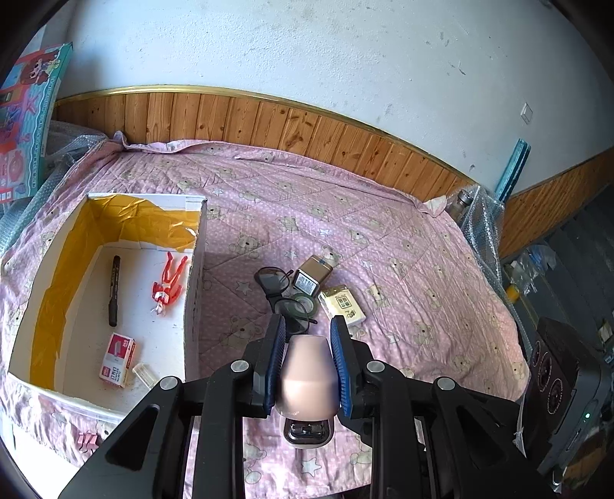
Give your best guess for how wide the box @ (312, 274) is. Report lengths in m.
0.048
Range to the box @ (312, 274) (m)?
0.389
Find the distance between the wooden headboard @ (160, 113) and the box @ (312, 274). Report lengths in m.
0.679
